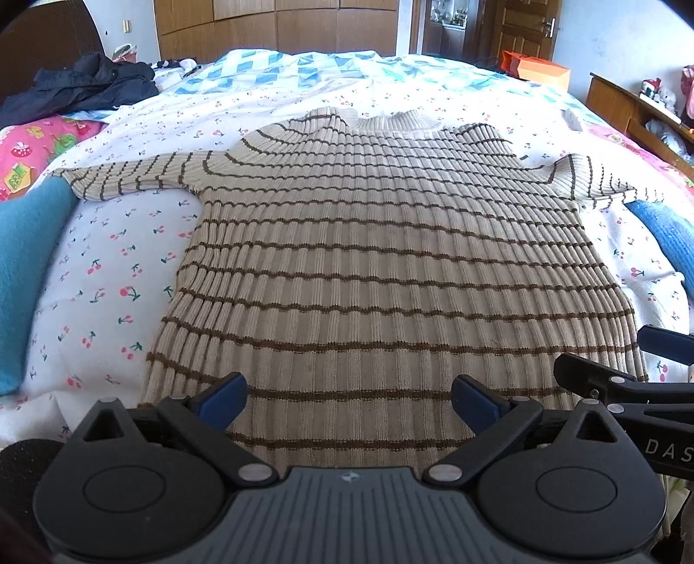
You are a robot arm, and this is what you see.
Input: Let me know the depth of the point at (355, 445). Measure in cm. Number only.
Output: 14.1
Input: Let me know the depth of the point at (425, 291). Measure in cm. Number only.
Output: 20.5
Input: Let me know the depth of the point at (307, 212). Measure in cm. Number only.
Output: 24.7
Input: Let me know the depth of the point at (494, 53). Measure in cm. Number only.
Output: 214.3
Input: Let me know the depth of the point at (414, 241). Measure in cm. Number only.
Output: 23.0
